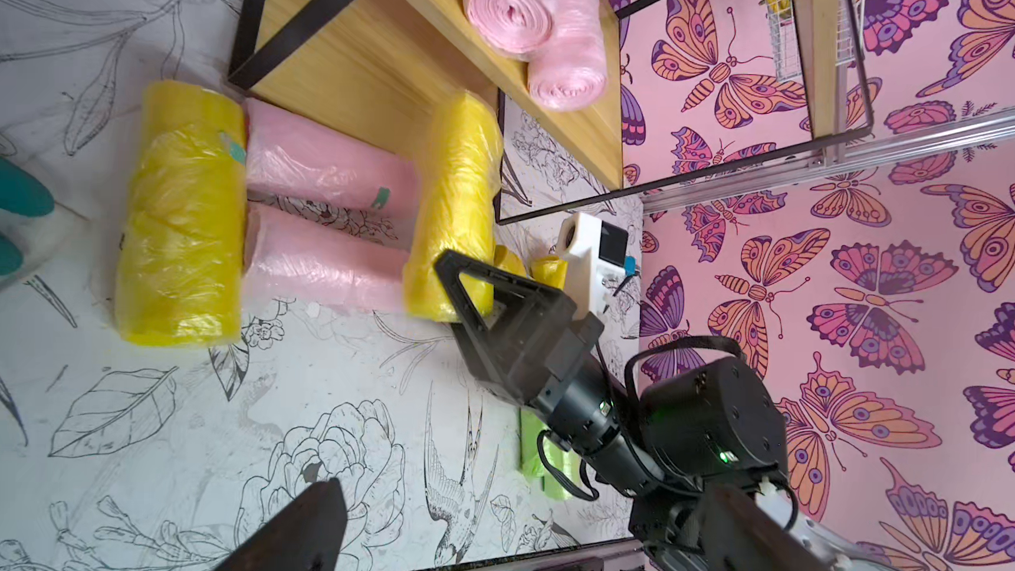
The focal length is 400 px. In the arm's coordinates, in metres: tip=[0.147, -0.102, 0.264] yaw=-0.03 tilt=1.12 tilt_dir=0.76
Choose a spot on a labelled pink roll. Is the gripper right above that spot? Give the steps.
Labelled pink roll: pixel (306, 161)
Where the gripper would land: (174, 430)
Error right in the image ≈ 0.036 m
Error up in the image ≈ 0.167 m
Image right, in the arm's axes = (cos(yaw), sin(yaw)) = (cos(-0.03), sin(-0.03)) = (1.000, -0.030)
Image up, in the arm's axes = (-sin(yaw), cos(yaw)) = (0.030, 1.000)
Move = error right · image right + error up · image up = 0.036 · (1.000, -0.030) + 0.167 · (0.030, 1.000) = (0.041, 0.166) m
Goal = tip + move = (0.147, -0.102) + (0.041, 0.166) = (0.188, 0.064) m
Length of the move = √(0.041² + 0.166²) = 0.171 m
Lined up (within 0.02 m)? 0.171 ≥ 0.02, so no
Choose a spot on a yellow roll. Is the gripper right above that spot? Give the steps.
Yellow roll: pixel (181, 250)
Where the gripper would land: (174, 430)
Error right in the image ≈ -0.024 m
Error up in the image ≈ 0.090 m
Image right, in the arm's axes = (cos(yaw), sin(yaw)) = (cos(-0.03), sin(-0.03)) = (1.000, -0.030)
Image up, in the arm's axes = (-sin(yaw), cos(yaw)) = (0.030, 1.000)
Move = error right · image right + error up · image up = -0.024 · (1.000, -0.030) + 0.090 · (0.030, 1.000) = (-0.021, 0.091) m
Goal = tip + move = (0.147, -0.102) + (-0.021, 0.091) = (0.126, -0.011) m
Length of the move = √((-0.021)² + 0.091²) = 0.093 m
Lined up (within 0.02 m)? 0.093 ≥ 0.02, so no
